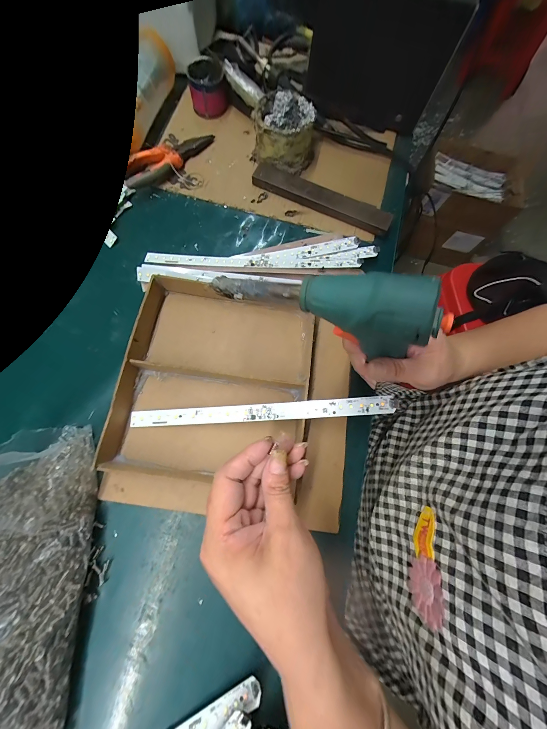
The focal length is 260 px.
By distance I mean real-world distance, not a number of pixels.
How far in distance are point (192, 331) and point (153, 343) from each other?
0.163 ft

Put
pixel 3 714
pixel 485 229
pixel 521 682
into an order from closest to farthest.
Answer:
pixel 521 682
pixel 3 714
pixel 485 229

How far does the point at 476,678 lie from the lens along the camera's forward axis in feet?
0.466

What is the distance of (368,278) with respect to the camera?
0.169m

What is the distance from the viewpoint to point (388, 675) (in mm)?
298

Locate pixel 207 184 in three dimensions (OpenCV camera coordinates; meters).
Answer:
(-0.098, -0.269, 0.384)

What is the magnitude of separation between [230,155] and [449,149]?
1026mm

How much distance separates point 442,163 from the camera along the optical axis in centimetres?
98.7

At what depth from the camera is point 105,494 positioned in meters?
0.272

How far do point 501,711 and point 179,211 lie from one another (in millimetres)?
531

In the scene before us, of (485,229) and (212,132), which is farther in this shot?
(485,229)

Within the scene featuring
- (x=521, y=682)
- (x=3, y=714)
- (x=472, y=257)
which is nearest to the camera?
(x=521, y=682)

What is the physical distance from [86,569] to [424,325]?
0.362 metres

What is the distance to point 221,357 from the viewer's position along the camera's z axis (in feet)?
1.050

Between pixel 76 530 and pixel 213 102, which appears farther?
pixel 213 102

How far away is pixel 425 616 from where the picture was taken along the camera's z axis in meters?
0.178

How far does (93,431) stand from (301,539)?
0.256 meters

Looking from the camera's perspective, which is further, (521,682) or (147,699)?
(147,699)

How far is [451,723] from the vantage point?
0.474 ft

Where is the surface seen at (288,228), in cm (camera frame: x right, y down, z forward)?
(2.2, -19.9, 37.5)

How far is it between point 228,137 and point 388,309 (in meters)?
0.432

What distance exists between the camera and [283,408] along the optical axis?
0.890 ft

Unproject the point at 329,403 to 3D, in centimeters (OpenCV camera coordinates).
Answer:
(5.7, 4.0, 26.3)
